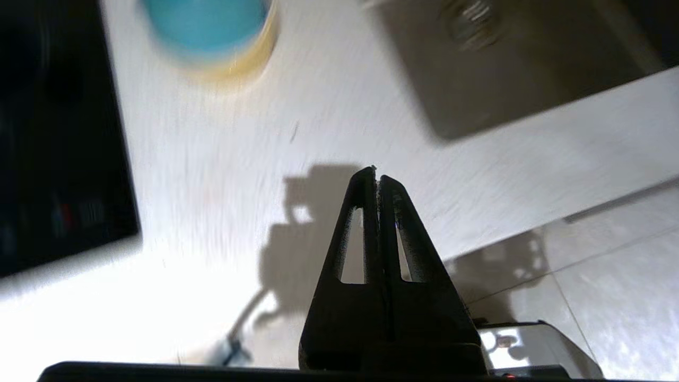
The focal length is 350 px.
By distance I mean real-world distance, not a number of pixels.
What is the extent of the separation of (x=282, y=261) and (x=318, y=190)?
7.3 cm

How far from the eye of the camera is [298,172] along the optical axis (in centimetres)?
33.2

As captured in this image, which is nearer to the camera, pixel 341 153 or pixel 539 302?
pixel 341 153

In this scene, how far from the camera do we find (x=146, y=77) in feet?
1.211

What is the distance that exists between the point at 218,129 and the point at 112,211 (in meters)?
0.126

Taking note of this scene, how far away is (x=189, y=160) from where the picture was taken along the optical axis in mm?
340

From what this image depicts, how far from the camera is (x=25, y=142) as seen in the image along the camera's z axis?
1.144ft

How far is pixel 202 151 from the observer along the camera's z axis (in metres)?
0.342

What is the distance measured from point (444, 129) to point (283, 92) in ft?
0.562

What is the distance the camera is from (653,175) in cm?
31.7

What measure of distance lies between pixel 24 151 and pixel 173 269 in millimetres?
205

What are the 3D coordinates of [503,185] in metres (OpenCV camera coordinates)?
(0.152, -0.009, 0.321)

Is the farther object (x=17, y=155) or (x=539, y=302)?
(x=539, y=302)

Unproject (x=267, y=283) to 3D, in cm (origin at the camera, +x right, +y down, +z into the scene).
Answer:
(-6.5, 7.7, 30.4)

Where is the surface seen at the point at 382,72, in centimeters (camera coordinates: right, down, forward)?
(4.4, -13.0, 36.1)

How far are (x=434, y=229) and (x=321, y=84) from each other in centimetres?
18.7

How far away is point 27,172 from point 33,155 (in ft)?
0.060

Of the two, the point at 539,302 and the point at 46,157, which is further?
the point at 539,302

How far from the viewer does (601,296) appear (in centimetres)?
93.6

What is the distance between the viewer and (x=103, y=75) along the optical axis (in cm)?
37.0

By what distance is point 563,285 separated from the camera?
938 mm
